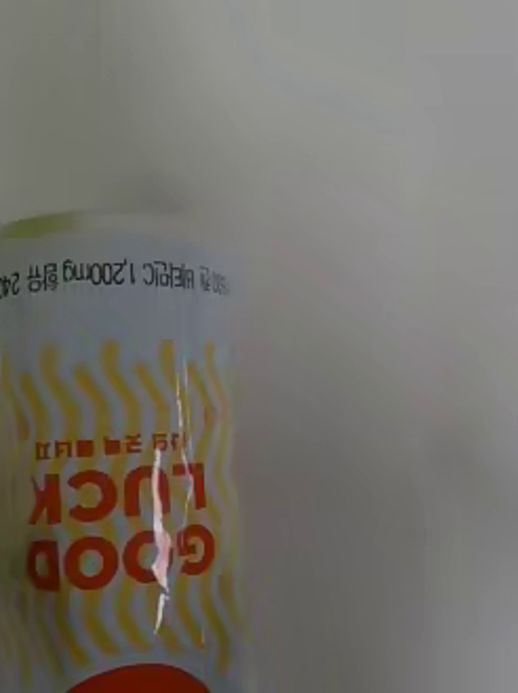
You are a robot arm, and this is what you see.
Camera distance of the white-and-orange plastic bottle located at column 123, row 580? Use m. 0.131
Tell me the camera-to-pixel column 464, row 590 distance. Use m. 0.190
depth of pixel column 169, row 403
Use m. 0.139
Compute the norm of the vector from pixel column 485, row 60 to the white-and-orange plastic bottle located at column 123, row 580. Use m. 0.155
